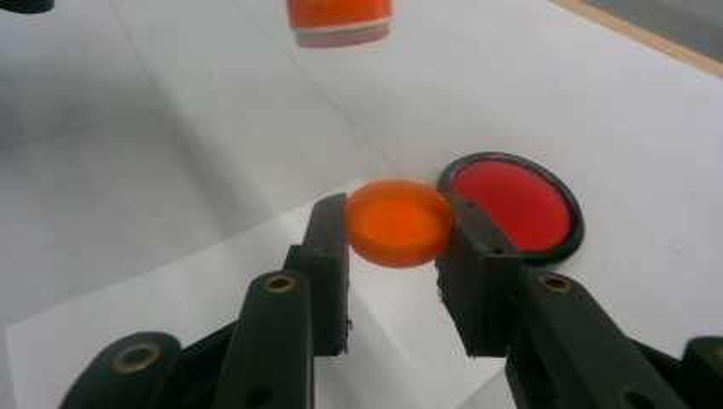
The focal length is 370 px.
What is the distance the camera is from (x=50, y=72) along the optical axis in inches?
8.97

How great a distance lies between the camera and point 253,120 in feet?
0.706

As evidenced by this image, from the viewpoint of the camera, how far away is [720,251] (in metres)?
0.180

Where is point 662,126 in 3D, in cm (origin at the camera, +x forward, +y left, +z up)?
(24.6, -20.2, 5.2)

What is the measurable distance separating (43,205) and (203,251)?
7.9 centimetres

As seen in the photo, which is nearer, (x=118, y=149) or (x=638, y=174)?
(x=118, y=149)

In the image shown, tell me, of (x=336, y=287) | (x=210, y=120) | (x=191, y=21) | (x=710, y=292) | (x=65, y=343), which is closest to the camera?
(x=336, y=287)

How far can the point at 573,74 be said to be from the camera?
0.284 meters

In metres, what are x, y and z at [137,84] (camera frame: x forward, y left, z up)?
(0.228, 0.138, 0.074)

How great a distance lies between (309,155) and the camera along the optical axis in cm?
20.0

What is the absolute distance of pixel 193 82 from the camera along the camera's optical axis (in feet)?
0.769

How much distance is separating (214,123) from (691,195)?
10.65 inches

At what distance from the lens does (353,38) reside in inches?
3.39

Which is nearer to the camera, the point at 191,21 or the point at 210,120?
the point at 210,120

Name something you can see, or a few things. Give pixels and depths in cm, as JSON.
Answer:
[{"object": "flat round orange cap", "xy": [398, 220], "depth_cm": 8.3}]

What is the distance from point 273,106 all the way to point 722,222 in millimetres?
253

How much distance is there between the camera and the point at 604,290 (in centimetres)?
16.0

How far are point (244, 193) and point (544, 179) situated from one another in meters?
0.148
